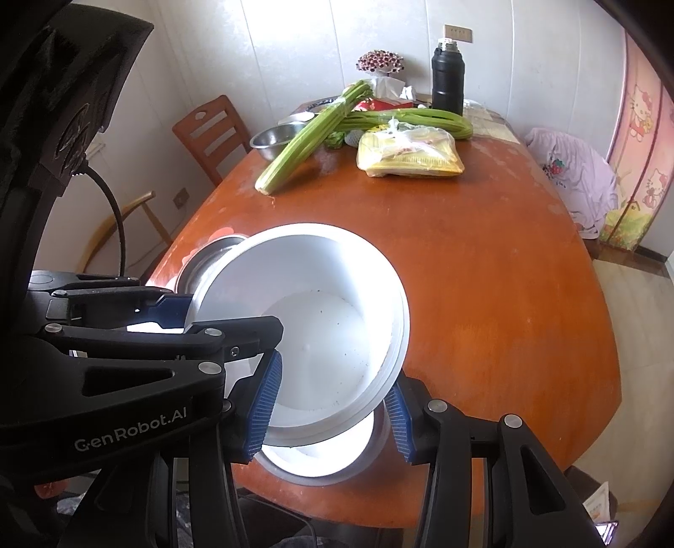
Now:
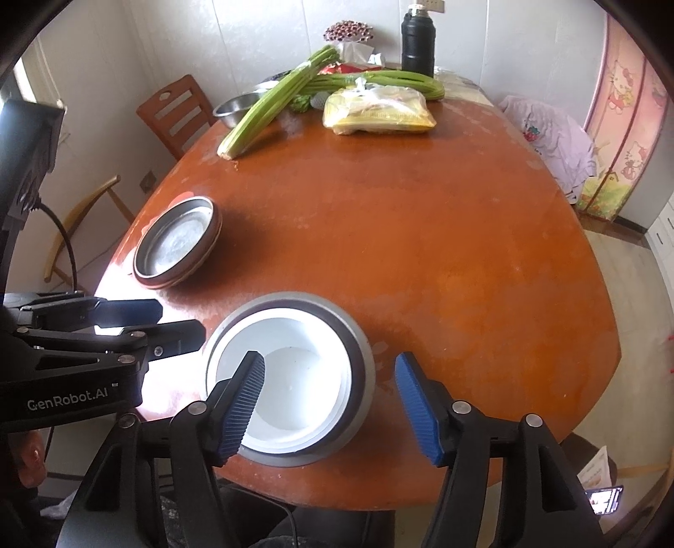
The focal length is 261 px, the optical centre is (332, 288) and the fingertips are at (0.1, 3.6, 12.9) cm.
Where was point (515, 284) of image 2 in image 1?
[525, 339]
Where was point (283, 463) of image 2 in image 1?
[305, 482]
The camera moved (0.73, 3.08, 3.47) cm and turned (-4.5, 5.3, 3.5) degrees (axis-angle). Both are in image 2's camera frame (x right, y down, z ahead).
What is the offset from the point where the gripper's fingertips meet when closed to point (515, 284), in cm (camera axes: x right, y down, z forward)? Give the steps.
Same point in image 1: (525, 339)
Lens distortion: too large to triangulate
Depth by eye ≈ 25.2 cm
Right of the camera ≈ 21.6 cm
Down from the camera ≈ -0.5 cm
Offset = (right, down, depth) − fingertips = (21.6, -0.5, 25.2) − (0.1, 3.6, 12.9) = (21.5, -4.1, 12.3) cm
Would closing now pinch that exact spot? no
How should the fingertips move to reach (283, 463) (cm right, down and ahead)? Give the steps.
Same point in image 1: (305, 482)
Lens distortion: too large to triangulate
Depth by eye ≈ 15.3 cm
Right of the camera ≈ -3.5 cm
Down from the camera ≈ 12.4 cm
Offset = (right, down, depth) − fingertips = (-3.5, 12.4, 15.3) − (0.1, 3.6, 12.9) = (-3.6, 8.8, 2.4) cm
Would closing now pinch that exact spot? no
